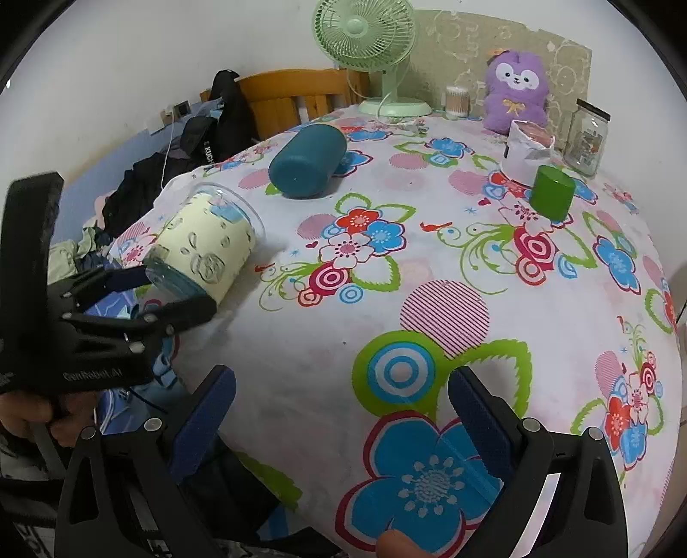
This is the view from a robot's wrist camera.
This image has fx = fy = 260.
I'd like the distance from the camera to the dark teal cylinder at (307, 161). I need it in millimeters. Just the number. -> 228
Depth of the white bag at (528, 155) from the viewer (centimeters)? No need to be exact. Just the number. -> 22
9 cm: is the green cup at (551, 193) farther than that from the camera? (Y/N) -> Y
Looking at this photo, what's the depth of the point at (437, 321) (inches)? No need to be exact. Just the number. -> 6
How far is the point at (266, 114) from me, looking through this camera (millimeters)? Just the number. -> 828
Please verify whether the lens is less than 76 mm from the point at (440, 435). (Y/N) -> N
